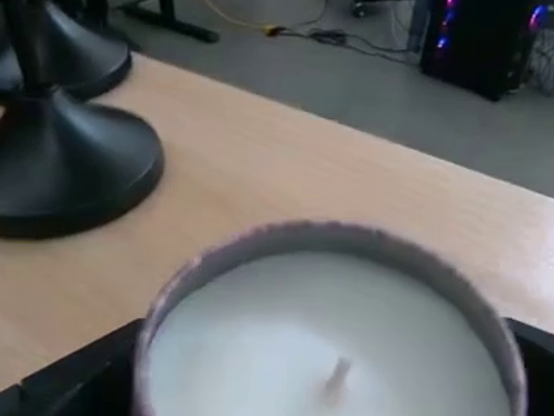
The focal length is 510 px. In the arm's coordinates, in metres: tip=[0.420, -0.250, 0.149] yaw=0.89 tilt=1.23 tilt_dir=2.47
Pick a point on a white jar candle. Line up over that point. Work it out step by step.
White jar candle: pixel (322, 376)
Going straight down, the gripper lands at: (335, 336)
Offset right in the image ≈ -0.004 m
Offset up in the image ≈ -0.022 m
Image right, in the arm's axes = (cos(yaw), sin(yaw)) = (cos(0.89), sin(0.89)) = (0.629, 0.777)
Image up, in the arm's axes = (-sin(yaw), cos(yaw)) = (-0.777, 0.629)
Move = offset right × image right + offset up × image up = -0.004 × (0.629, 0.777) + (-0.022) × (-0.777, 0.629) = (0.015, -0.017) m
Goal = tip + move = (0.420, -0.250) + (0.015, -0.017) = (0.435, -0.267) m
Length of the move = √(0.015² + (-0.017)²) = 0.023 m
Lined up to begin with (within 0.02 m)? 0.023 ≥ 0.02, so no
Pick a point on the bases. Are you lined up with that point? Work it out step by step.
Bases: pixel (53, 166)
Going straight down, the gripper lands at: (335, 336)
Offset right in the image ≈ -0.080 m
Offset up in the image ≈ 0.057 m
Image right, in the arm's axes = (cos(yaw), sin(yaw)) = (cos(0.89), sin(0.89)) = (0.629, 0.777)
Image up, in the arm's axes = (-sin(yaw), cos(yaw)) = (-0.777, 0.629)
Move = offset right × image right + offset up × image up = -0.080 × (0.629, 0.777) + 0.057 × (-0.777, 0.629) = (-0.095, -0.026) m
Goal = tip + move = (0.420, -0.250) + (-0.095, -0.026) = (0.325, -0.276) m
Length of the move = √((-0.095)² + (-0.026)²) = 0.098 m
Lined up (within 0.02 m)? 0.098 ≥ 0.02, so no
